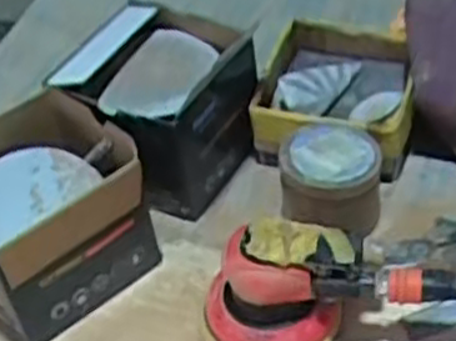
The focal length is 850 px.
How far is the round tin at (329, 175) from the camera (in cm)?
72.8
